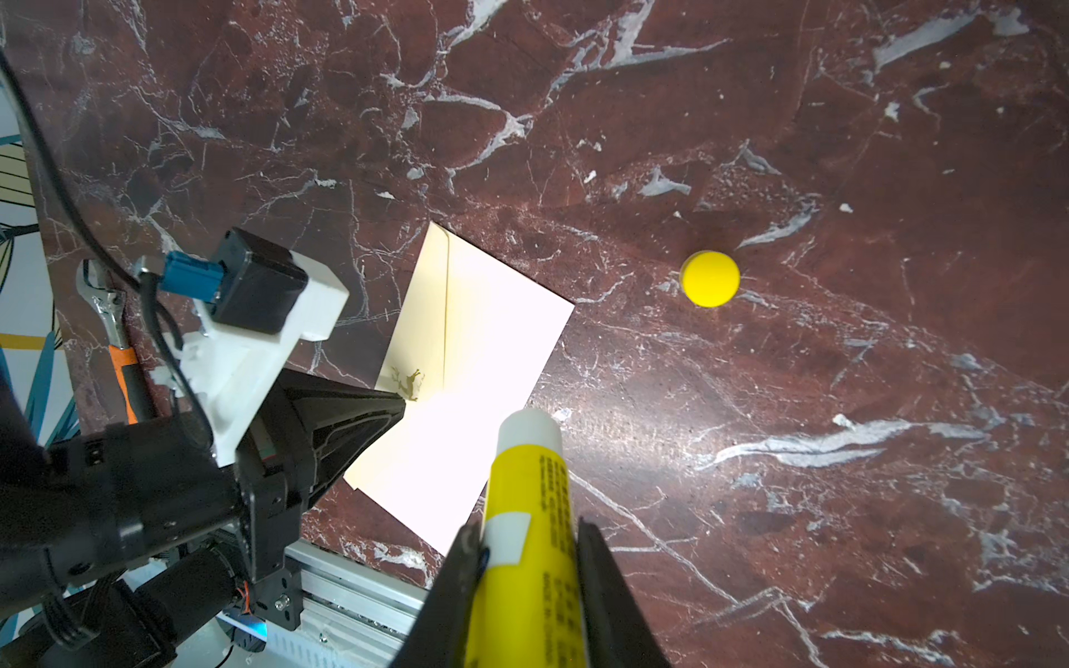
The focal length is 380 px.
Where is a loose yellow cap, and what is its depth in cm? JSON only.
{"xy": [710, 279], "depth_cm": 18.2}
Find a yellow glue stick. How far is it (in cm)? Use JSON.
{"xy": [529, 508], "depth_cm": 9.3}
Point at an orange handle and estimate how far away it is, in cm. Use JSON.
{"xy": [125, 362], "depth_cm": 39.1}
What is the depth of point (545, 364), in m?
0.245
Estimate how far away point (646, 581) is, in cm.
24.9
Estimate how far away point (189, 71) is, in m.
0.302
